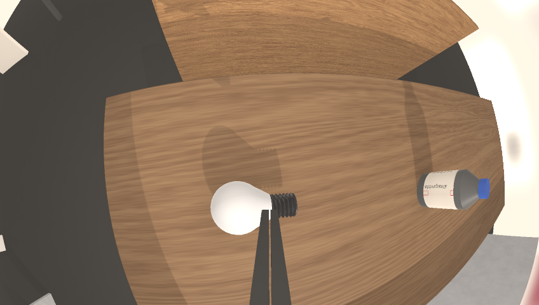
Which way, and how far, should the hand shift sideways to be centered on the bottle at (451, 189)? 27.1 cm right
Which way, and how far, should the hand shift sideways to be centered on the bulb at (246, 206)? 2.0 cm left
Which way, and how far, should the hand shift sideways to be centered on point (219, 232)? 5.7 cm left
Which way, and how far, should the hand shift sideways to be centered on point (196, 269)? 8.6 cm left
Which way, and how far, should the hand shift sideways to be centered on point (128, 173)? 16.8 cm left
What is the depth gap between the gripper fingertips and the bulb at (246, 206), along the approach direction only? 2.9 cm
